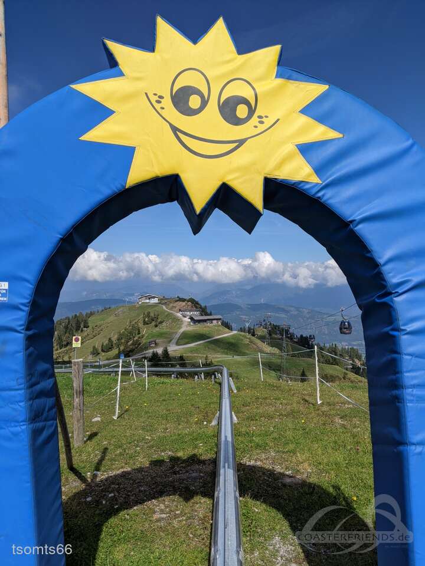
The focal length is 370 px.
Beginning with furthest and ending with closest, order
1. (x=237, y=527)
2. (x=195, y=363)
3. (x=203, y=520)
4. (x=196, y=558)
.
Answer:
(x=195, y=363)
(x=203, y=520)
(x=196, y=558)
(x=237, y=527)

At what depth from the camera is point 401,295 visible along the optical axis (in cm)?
268

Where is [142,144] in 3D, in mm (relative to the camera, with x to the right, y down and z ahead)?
(-538, -1064, 2846)

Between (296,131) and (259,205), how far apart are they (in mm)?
651

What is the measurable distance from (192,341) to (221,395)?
6056 cm

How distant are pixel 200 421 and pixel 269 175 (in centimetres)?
748

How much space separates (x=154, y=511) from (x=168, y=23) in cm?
550

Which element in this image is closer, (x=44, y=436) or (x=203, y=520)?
(x=44, y=436)

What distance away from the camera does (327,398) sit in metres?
11.0

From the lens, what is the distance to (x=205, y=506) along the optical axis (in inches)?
199

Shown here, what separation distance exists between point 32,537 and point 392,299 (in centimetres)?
297

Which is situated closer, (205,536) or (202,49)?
(202,49)

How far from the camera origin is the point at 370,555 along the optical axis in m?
4.13

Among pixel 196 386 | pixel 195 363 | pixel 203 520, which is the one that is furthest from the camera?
pixel 195 363

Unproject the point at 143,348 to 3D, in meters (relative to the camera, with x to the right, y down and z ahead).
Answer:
(-11.56, 10.97, 61.69)

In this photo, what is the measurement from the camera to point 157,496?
5344 millimetres

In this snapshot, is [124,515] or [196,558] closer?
[196,558]

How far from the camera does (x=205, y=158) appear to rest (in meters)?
2.86

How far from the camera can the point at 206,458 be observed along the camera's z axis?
6574 millimetres

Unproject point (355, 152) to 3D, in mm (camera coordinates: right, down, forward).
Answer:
(1115, -1022, 2895)

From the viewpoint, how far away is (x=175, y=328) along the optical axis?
7600cm

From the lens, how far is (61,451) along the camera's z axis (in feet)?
24.9

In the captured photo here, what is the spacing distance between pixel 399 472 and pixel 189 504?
11.4 feet
